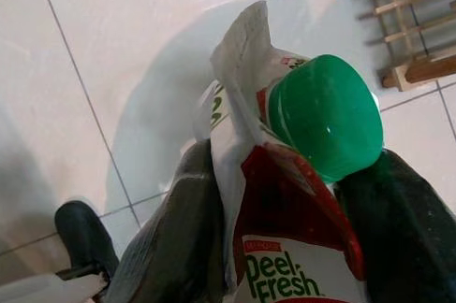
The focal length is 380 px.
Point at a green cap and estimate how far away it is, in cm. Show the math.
Pixel: (323, 112)
Edge pixels: (290, 73), (370, 165)
Size in the image = √((370 - 290)² + (165 - 73)²) = 122 px
Actual size ≈ 2.5 cm
Depth = focal length · actual size / size in the image = 380 · 2.5 / 122 = 7.8 cm
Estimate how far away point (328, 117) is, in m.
0.07
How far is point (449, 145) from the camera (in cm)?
68.2
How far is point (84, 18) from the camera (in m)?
0.63
